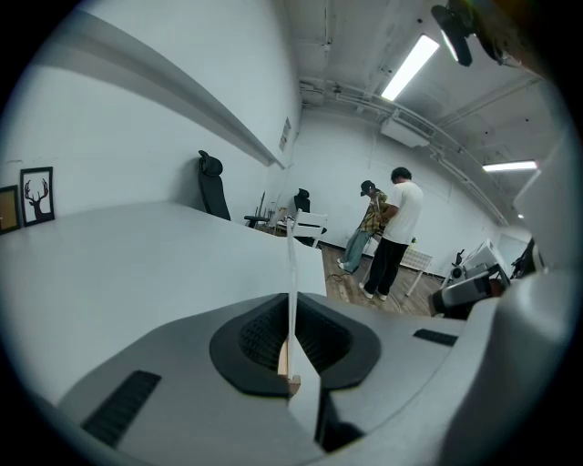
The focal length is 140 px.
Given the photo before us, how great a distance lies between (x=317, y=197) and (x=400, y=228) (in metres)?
1.781

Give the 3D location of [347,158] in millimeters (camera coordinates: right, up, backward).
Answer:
(1146, 1437, -2472)

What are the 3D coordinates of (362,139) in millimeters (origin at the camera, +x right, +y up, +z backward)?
(1451, 1838, -2313)

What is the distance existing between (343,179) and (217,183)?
7.893ft

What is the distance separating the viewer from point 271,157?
6.355ft

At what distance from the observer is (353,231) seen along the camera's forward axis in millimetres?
2806

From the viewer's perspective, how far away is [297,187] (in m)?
2.771

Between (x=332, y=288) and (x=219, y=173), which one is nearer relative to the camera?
(x=219, y=173)

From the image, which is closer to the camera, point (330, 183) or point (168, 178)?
point (168, 178)

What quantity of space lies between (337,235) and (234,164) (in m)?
2.395

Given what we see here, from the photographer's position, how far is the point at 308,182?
8.916ft

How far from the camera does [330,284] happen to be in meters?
1.616

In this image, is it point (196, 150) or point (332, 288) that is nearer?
point (196, 150)

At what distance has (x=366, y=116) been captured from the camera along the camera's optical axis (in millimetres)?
2123

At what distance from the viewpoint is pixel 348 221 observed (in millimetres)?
2774

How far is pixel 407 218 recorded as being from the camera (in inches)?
45.92

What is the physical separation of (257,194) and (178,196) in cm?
129.4
